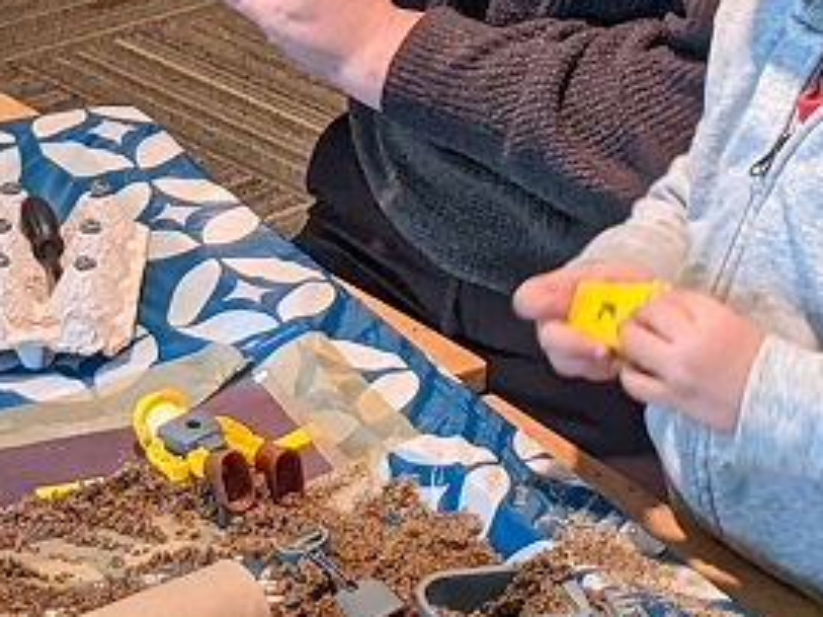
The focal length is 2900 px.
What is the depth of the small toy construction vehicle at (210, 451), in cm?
146.0
